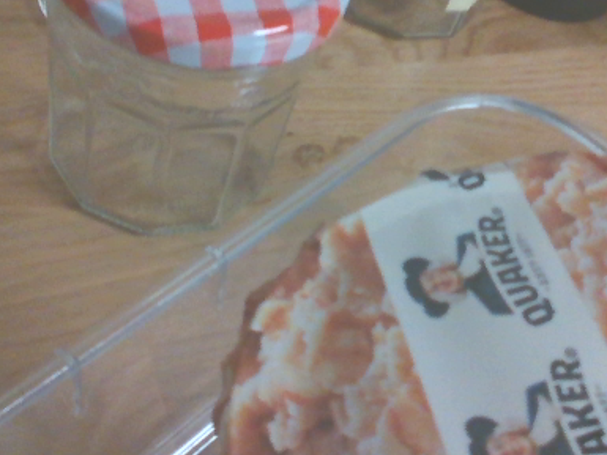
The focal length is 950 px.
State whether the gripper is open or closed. It can't be determined, because no part of the gripper is visible in the photo.
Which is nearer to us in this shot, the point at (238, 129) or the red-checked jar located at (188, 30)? The red-checked jar located at (188, 30)
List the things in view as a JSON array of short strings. ["glass jar with red and white checked lid", "clear plastic container", "Quaker-branded package", "partly visible clear glass object", "partly visible dark rounded object", "wooden surface"]
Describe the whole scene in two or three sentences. A clear glass jar with a red and white checked lid stands on a wooden surface beside a clear plastic container holding a Quaker-branded rice cake or similar packaged snack. Part of another clear glass object and a dark rounded object are visible at the top edge. The image is somewhat blurry.
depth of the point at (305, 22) 24.2 cm
